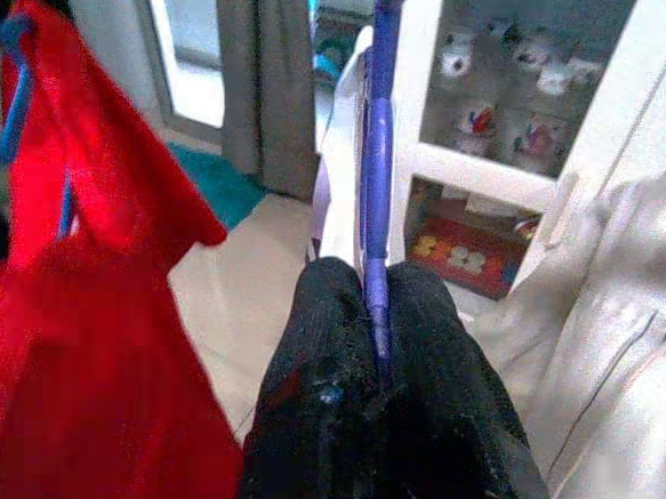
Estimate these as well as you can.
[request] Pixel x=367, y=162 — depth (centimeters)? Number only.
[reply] 9.6
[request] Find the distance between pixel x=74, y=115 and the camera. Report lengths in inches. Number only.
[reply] 10.1
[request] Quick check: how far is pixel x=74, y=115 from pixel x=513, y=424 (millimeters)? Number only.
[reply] 275
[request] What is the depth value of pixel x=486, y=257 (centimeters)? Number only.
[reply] 102.1
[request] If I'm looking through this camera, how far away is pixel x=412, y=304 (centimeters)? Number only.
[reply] 7.8
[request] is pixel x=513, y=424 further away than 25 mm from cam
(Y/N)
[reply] Y
